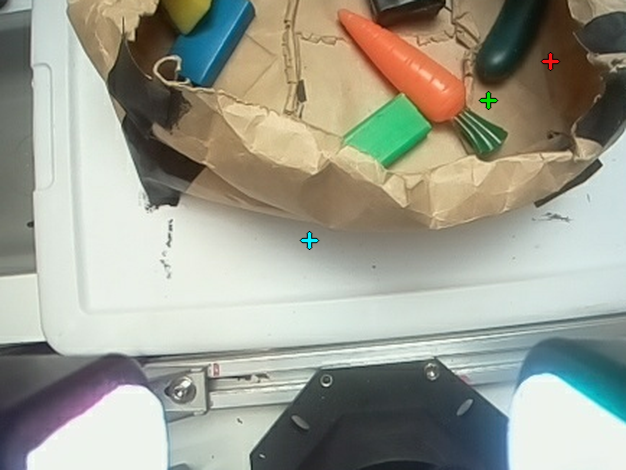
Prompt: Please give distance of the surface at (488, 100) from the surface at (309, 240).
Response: It comes to 14.2 cm.

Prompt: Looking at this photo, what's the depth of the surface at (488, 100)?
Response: 28.8 cm from the camera.

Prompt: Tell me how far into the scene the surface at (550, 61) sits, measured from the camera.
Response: That's 28.1 cm.

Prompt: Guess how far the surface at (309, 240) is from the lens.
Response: Somewhere near 30.7 cm.

